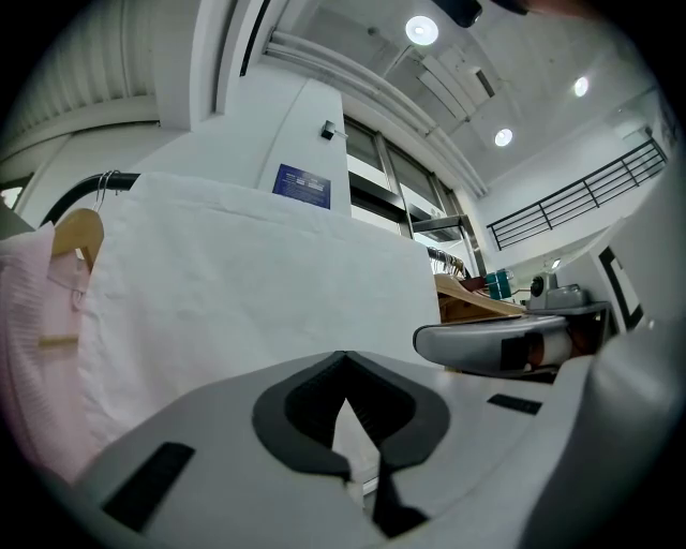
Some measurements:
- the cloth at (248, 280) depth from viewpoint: 15.2 cm
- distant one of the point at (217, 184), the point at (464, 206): the point at (464, 206)
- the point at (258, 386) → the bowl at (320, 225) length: bowl not visible
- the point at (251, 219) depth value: 17.1 cm
